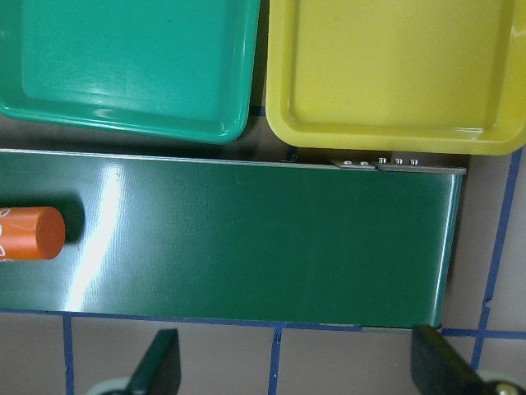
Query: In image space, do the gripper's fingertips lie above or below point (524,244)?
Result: Below.
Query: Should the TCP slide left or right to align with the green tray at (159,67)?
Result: Left.
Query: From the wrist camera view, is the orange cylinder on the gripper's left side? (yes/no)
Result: Yes.
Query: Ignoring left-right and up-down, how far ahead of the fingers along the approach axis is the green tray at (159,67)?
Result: 9.4 inches.
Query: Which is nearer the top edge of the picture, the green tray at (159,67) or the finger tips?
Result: The green tray at (159,67).
